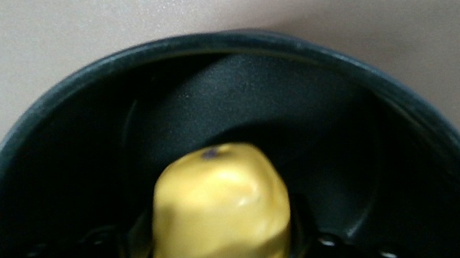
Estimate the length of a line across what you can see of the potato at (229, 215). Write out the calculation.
Physical size ≈ 5.7 cm
Edges: (153, 215), (289, 215)
Size in pixels = 289 − 153 = 136 px
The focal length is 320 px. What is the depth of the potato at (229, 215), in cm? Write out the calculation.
Distance from the camera = focal length × physical size / size in pixels = 320 × 5.7 / 136 = 13.4 cm
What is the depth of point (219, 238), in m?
0.12
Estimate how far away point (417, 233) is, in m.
0.15
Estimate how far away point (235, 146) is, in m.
0.14
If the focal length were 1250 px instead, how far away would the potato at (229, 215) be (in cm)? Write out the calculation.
Distance from the camera = focal length × physical size / size in pixels = 1250 × 5.7 / 136 = 52.4 cm
